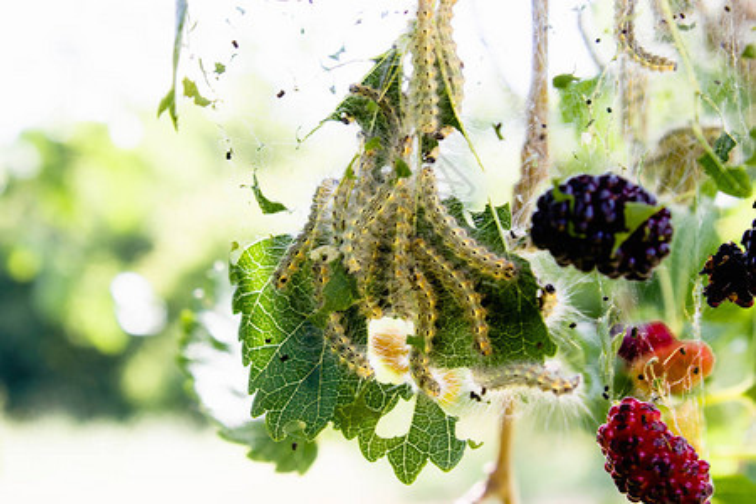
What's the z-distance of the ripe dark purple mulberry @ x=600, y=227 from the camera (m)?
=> about 0.220 metres
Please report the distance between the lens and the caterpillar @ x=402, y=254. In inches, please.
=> about 9.5 inches
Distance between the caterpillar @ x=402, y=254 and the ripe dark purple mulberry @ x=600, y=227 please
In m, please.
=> about 0.040 metres
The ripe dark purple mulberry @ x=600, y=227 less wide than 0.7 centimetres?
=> no
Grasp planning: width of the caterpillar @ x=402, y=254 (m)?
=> about 0.003 metres
